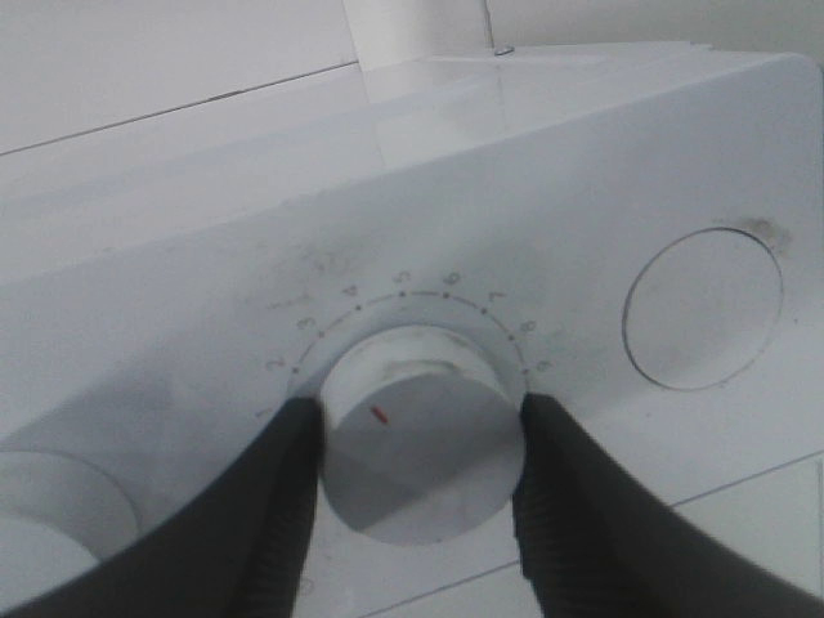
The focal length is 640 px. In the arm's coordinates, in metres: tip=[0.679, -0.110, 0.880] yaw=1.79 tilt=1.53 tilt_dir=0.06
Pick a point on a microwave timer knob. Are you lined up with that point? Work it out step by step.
Microwave timer knob: at (412, 470)
Going straight down, the gripper lands at: (413, 451)
Gap right in the picture ≈ -0.001 m
Gap up in the picture ≈ 0.010 m (measured parallel to the ground, though from here the point appears below the landing spot)
Picture right, in the arm's axes = (cos(yaw), sin(yaw)) = (cos(1.79), sin(1.79)) = (-0.217, 0.976)
Picture up, in the arm's axes = (-sin(yaw), cos(yaw)) = (-0.976, -0.217)
Move = gap right × picture right + gap up × picture up = -0.001 × (-0.217, 0.976) + 0.010 × (-0.976, -0.217) = (-0.010, -0.003) m
Target = tip + move = (0.679, -0.110) + (-0.010, -0.003) = (0.669, -0.113) m
Distance to move = √((-0.010)² + (-0.003)²) = 0.010 m
Lined up (within 0.02 m)? 0.010 < 0.02, so yes
